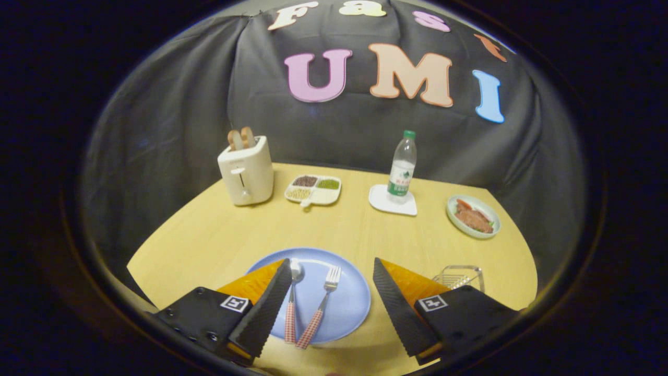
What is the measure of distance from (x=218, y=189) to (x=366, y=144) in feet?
2.027

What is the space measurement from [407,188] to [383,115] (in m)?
0.348

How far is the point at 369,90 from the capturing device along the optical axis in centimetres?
52.6

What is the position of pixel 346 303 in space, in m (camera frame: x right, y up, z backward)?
(0.014, -0.197, -0.220)

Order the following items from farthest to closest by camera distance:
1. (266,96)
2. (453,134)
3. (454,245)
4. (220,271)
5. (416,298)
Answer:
1. (266,96)
2. (453,134)
3. (454,245)
4. (220,271)
5. (416,298)

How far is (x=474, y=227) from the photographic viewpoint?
34.1cm

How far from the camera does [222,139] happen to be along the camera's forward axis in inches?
28.96

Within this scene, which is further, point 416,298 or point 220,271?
point 220,271

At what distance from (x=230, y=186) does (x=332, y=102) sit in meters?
0.512

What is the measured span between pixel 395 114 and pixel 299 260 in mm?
628

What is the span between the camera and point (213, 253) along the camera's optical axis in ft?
0.964

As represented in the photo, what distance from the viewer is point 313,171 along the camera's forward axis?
678mm

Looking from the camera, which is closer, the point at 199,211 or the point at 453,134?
the point at 199,211

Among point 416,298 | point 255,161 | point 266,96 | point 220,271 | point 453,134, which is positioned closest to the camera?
point 416,298

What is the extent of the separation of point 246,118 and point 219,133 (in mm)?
182

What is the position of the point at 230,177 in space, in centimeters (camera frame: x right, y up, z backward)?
(-29.1, 5.4, -39.5)

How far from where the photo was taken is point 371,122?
60.1 cm

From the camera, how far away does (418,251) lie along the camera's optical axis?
1.066 feet

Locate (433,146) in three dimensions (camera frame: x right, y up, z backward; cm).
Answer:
(38.1, 22.2, -58.3)

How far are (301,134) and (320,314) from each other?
0.724 m

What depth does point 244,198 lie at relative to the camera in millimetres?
437

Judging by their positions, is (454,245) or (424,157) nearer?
(454,245)

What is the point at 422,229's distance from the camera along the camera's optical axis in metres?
0.386
